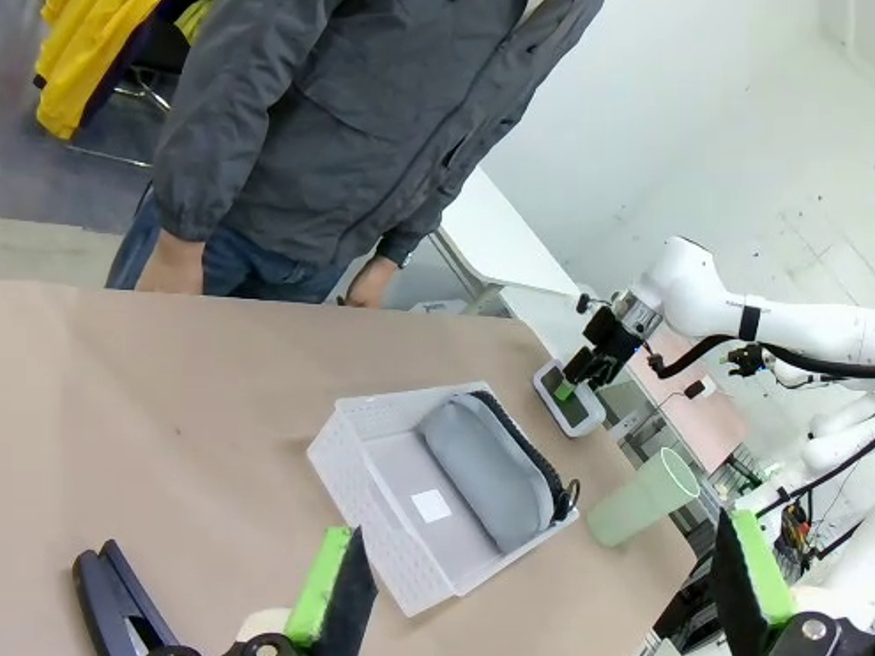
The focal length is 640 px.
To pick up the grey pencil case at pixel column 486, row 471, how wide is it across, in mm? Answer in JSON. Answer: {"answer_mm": 99}
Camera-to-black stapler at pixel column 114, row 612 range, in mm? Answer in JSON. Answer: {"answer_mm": 339}
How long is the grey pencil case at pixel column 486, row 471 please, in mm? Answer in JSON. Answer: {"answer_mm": 189}
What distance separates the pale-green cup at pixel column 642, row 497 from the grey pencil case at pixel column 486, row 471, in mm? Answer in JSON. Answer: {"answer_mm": 306}
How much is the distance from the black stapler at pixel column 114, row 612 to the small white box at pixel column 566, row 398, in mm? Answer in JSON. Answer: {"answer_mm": 835}
